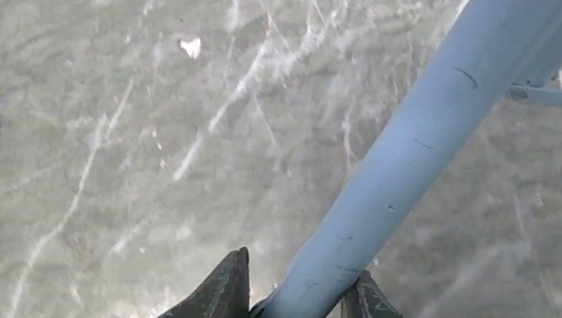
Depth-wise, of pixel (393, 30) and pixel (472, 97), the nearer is pixel (472, 97).
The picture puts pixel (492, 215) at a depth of 25.1 centimetres.
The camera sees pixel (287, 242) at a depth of 25.8 centimetres.
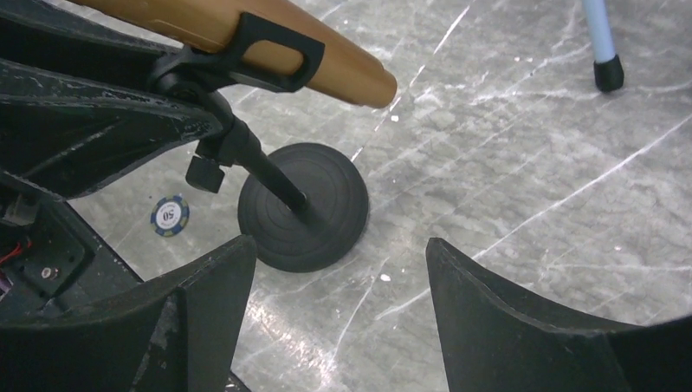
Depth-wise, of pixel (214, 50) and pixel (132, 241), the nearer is pixel (214, 50).
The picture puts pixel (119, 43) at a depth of 15.8 centimetres.
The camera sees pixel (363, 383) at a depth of 27.8 centimetres.
